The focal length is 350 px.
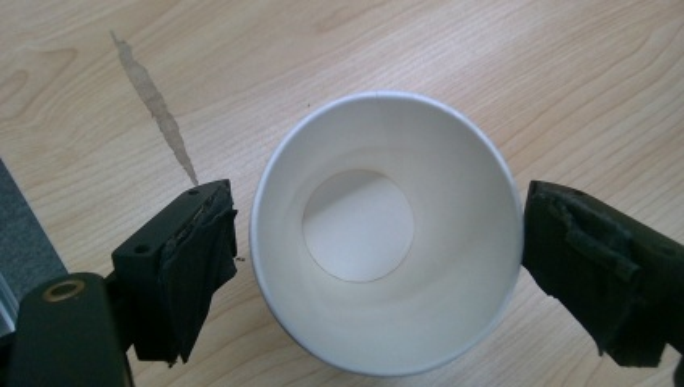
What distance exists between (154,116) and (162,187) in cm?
3.5

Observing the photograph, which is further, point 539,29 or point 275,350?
point 539,29

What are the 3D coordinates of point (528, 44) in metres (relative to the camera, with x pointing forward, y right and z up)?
(0.181, 0.097, 0.078)

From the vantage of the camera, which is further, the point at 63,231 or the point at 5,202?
the point at 5,202

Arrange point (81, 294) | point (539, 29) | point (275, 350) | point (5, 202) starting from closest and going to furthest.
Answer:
point (81, 294) → point (275, 350) → point (539, 29) → point (5, 202)

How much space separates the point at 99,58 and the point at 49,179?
2.47 inches

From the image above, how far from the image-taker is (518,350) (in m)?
0.168

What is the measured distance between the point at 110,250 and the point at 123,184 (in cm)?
3.1

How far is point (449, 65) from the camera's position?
178 millimetres

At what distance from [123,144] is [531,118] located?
0.664ft

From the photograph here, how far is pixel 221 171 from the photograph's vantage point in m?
0.168

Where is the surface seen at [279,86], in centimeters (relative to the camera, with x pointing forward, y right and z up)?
(17.3, -3.1, 5.3)

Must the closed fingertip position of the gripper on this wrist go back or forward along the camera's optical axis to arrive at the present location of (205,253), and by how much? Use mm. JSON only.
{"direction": "back", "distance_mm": 34}

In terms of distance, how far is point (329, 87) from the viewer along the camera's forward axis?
174 mm

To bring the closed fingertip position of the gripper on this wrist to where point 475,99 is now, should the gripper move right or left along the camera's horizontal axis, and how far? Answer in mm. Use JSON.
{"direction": "right", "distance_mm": 58}

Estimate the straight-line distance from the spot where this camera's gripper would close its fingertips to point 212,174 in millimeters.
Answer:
92

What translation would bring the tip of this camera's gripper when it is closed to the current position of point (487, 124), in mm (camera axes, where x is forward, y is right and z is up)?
(65, 64, 37)

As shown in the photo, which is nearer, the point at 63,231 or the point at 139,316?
the point at 139,316

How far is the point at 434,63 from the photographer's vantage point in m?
0.178

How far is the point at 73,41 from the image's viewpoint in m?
0.170

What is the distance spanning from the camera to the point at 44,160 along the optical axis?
16.4cm

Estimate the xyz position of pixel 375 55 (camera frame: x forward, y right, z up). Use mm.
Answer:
(176, 17, 70)

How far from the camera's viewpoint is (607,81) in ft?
0.595

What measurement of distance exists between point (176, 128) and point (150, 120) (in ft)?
0.043

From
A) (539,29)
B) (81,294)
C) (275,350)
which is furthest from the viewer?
(539,29)

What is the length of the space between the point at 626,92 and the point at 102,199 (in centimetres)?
26.8

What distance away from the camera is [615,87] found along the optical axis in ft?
0.595
